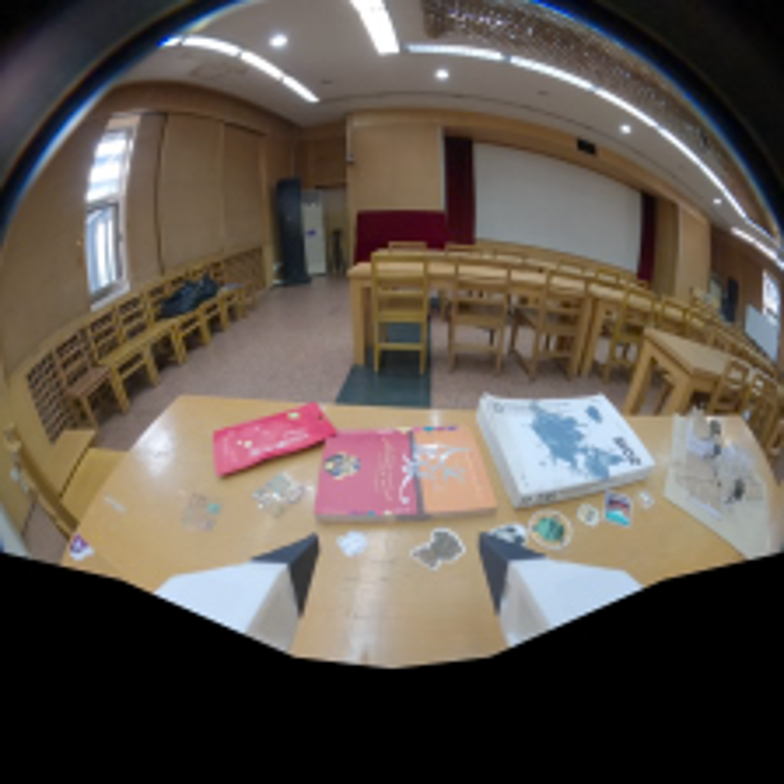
Please tell me how long the red-yellow book at <404, 470> is. I need it in centimetres. Leave out the unit. 23.5
Compute the depth of the thick white book at <568, 446> in camera coordinates. I need it in centimetres. Leave out the unit. 42.8
